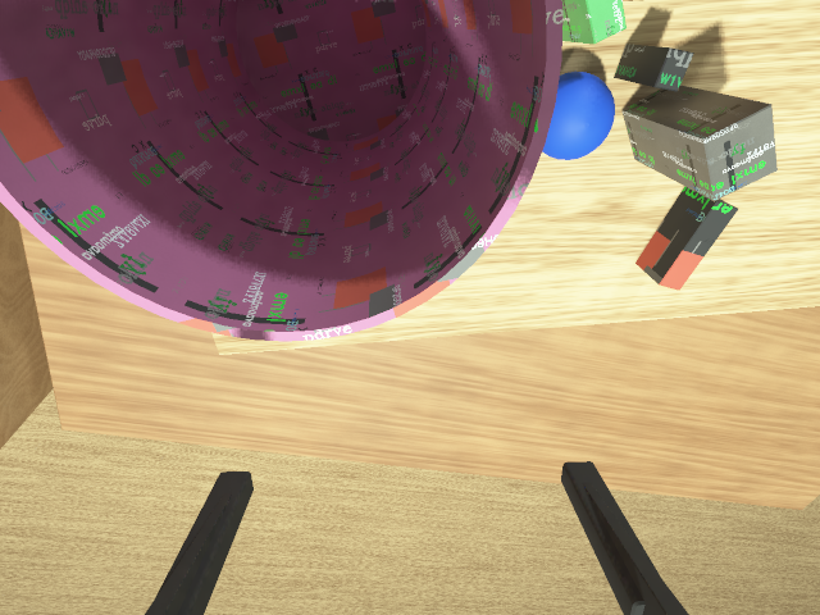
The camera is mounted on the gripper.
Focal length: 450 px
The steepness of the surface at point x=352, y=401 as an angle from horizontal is 0°.
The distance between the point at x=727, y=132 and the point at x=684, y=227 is 125 millimeters.
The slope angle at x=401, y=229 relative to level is 90°.
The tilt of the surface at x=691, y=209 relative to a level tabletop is 90°.
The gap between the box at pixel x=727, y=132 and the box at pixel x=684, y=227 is 43 millimeters.
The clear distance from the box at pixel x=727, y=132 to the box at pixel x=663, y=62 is 15 millimeters.
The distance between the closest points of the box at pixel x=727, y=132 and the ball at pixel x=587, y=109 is 22 millimeters.
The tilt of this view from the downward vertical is 33°.
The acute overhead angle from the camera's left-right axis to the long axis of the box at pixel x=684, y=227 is 72°.
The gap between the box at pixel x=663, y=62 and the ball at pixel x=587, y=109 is 16 millimeters.
